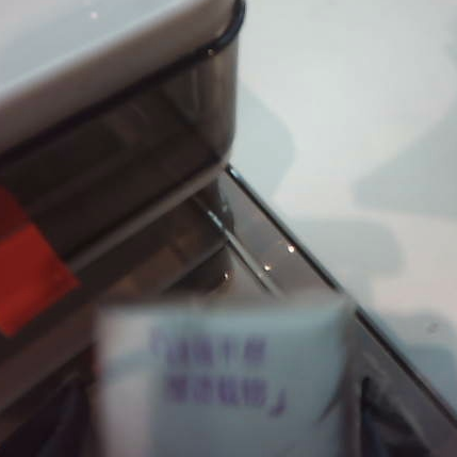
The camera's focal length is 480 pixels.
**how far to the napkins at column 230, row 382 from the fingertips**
0.003 m

